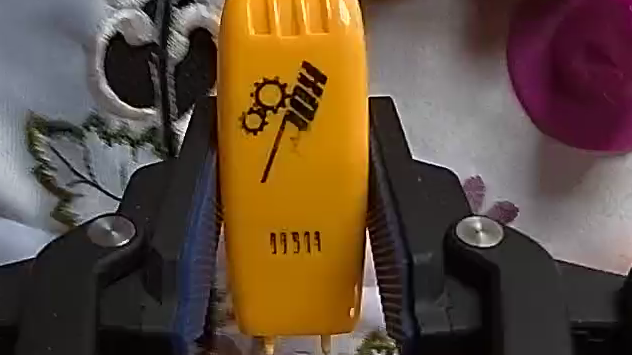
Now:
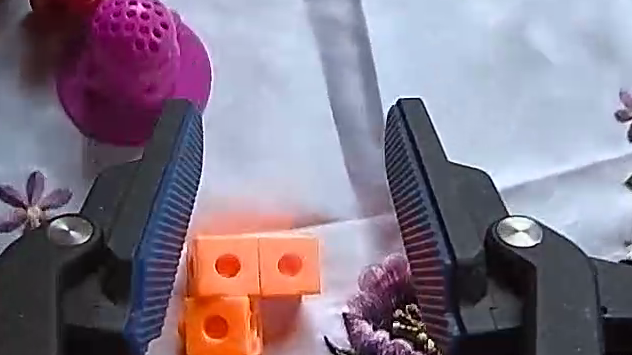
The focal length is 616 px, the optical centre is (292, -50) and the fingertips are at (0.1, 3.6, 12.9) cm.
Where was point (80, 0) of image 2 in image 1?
out of view
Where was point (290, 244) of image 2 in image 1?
out of view
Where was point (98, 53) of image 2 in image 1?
[603, 30]
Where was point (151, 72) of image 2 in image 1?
out of view
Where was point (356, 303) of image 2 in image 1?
out of view
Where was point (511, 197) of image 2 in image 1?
out of view
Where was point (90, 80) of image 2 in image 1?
[576, 63]
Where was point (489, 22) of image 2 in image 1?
out of view
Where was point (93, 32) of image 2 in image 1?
[607, 2]
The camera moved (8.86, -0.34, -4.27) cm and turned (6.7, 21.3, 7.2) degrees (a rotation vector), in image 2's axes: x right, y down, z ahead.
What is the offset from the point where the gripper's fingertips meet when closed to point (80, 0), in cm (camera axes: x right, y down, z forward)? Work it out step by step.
Match in image 1: out of view, so can't triangulate
Depth ≈ 21.5 cm
Right of the camera ≈ -7.7 cm
Down from the camera ≈ 1.8 cm
Offset = (right, down, depth) - fingertips = (-7.7, 1.8, 21.5) - (0.1, 3.6, 12.9) = (-7.8, -1.8, 8.6) cm
Would closing now pinch that exact spot? no
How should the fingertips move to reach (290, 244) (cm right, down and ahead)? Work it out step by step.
Match in image 1: out of view, so can't triangulate
Depth ≈ 17.9 cm
Right of the camera ≈ -0.1 cm
Down from the camera ≈ 9.3 cm
Offset = (right, down, depth) - fingertips = (-0.1, 9.3, 17.9) - (0.1, 3.6, 12.9) = (-0.2, 5.7, 5.0) cm
Would closing now pinch that exact spot? no
